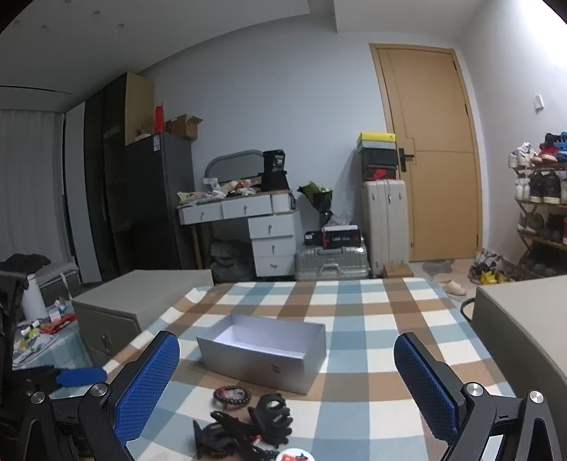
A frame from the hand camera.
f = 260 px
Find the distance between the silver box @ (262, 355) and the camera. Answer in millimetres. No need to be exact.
approx. 309 mm
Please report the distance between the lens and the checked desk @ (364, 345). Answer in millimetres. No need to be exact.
approx. 393 mm
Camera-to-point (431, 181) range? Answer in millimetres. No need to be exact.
approx. 2017 mm
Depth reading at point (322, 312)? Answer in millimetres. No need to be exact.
approx. 543 mm
